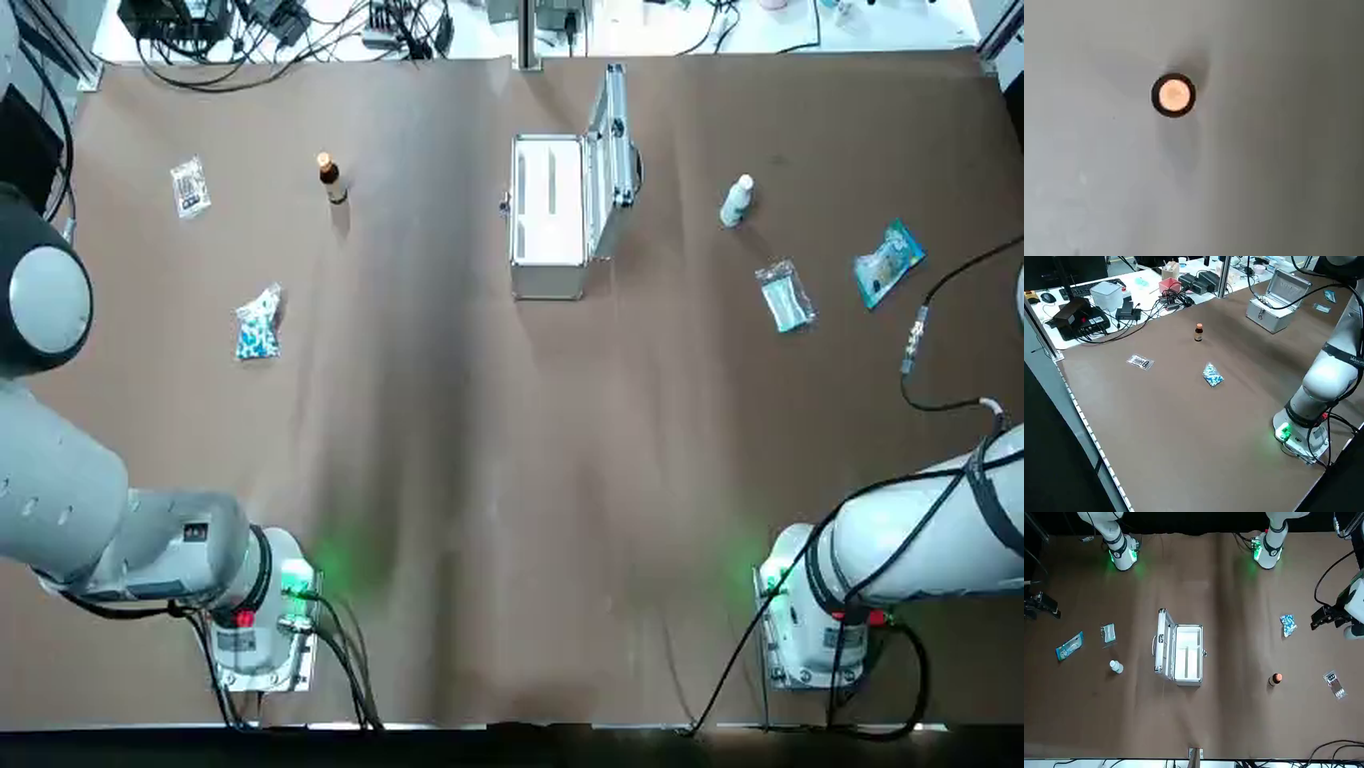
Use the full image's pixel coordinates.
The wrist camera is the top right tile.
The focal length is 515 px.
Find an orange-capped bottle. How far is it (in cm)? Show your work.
Location: (1174, 94)
Opposite edges: (1151, 95), (1196, 95)
Size in pixels = 1196 - 1151 = 45 px
Actual size: about 4.4 cm
Distance from the camera = focal length * actual size / size in pixels = 515 * 4.4 / 45 = 50.4 cm
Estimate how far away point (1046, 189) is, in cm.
60.1
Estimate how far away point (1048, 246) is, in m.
0.61
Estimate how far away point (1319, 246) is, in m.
0.60
